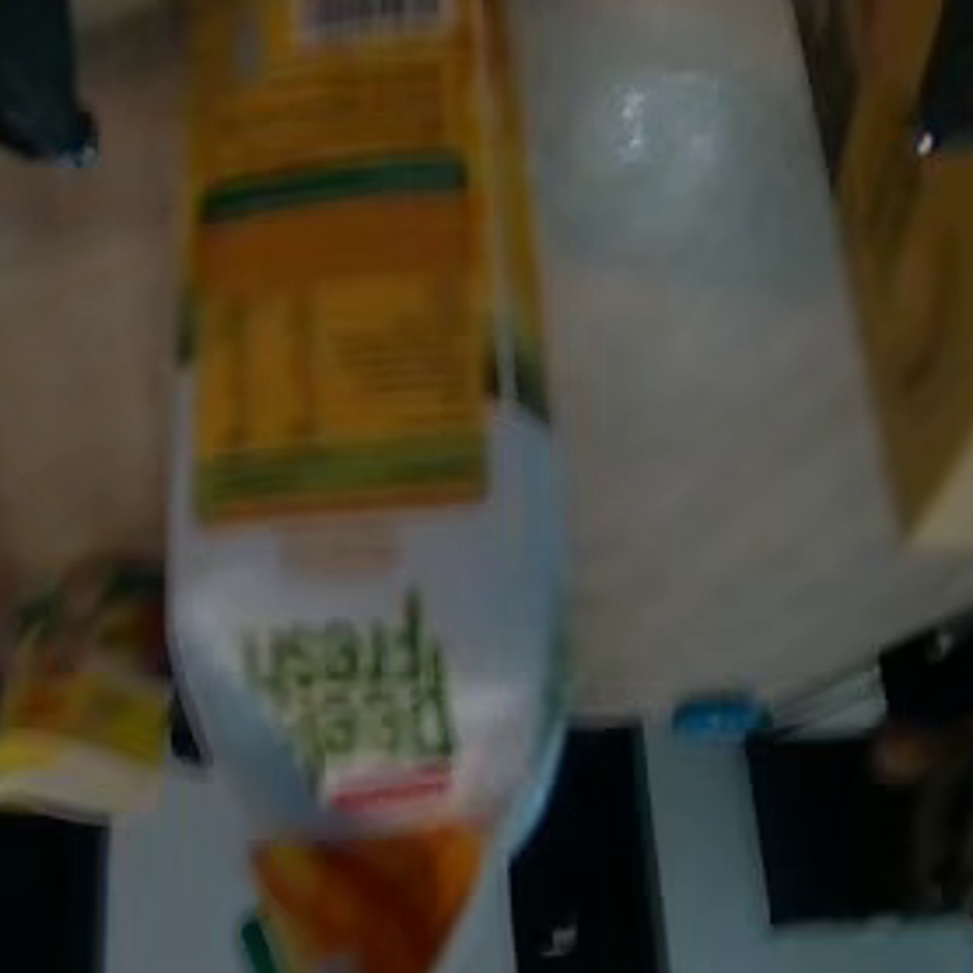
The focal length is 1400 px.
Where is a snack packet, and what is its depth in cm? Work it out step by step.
Location: (362, 456)
Endpoints: (173, 530), (561, 530)
Span in the image = 561 - 173 = 388 px
Physical span ≈ 7.3 cm
Depth = focal length × physical span / span in the image = 1400 × 7.3 / 388 = 26.3 cm
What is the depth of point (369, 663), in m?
0.247
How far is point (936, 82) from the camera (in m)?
0.110
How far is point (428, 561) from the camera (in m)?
0.248
